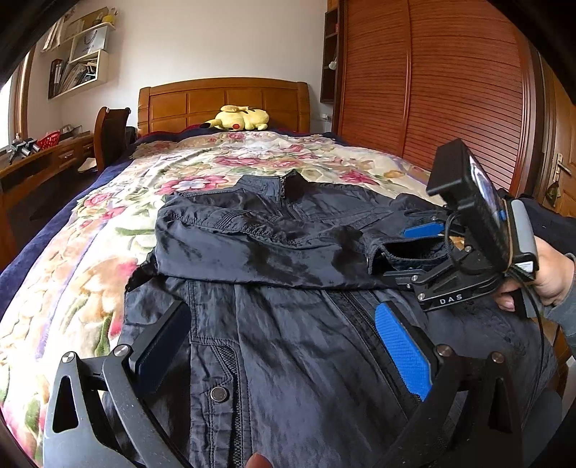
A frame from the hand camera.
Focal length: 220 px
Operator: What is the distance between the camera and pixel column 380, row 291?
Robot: 237 millimeters
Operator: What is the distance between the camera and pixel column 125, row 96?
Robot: 1156 millimeters
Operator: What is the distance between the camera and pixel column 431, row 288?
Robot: 161 millimeters
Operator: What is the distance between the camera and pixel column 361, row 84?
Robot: 1155 millimeters
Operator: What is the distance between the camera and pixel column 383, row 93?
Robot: 1002 millimeters
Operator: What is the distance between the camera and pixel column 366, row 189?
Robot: 514 millimeters
